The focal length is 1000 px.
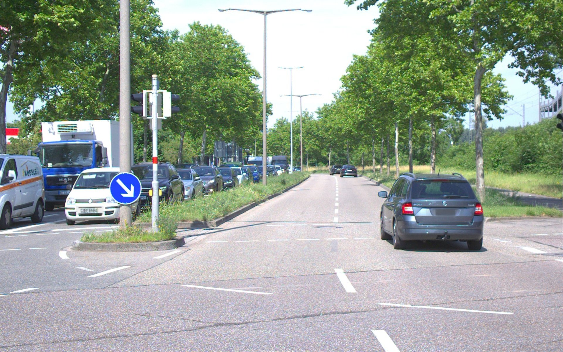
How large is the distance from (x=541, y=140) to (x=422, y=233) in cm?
6470

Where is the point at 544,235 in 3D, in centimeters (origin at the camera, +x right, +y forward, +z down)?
(630, 2389, 149)

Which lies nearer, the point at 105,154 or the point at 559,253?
the point at 559,253

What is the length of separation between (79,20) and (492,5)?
14.7 metres

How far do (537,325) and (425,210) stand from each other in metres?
7.93

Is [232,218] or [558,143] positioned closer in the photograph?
[232,218]

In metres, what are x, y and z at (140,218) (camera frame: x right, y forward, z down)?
(-3.96, 28.55, 1.31)

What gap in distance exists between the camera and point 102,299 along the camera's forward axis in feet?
39.3

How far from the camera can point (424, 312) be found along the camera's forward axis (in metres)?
10.7

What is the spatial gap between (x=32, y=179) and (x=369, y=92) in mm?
43456

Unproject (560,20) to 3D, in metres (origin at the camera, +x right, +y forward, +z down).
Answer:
(8.79, 31.45, -4.73)

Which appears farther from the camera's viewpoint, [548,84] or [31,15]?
[31,15]

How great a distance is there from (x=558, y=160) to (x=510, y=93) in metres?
19.6

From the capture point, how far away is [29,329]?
9603 mm

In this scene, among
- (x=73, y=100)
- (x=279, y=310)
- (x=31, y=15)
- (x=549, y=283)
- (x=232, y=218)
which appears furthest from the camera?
(x=73, y=100)

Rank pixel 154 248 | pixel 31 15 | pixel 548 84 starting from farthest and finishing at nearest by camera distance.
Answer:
1. pixel 31 15
2. pixel 548 84
3. pixel 154 248

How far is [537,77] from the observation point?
112 ft

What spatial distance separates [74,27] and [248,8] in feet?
67.5

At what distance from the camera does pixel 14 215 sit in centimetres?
2590

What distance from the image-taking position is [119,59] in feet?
173

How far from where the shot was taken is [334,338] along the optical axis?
9099 millimetres

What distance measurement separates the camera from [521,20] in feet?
101

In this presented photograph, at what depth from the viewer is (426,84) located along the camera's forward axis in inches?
2038
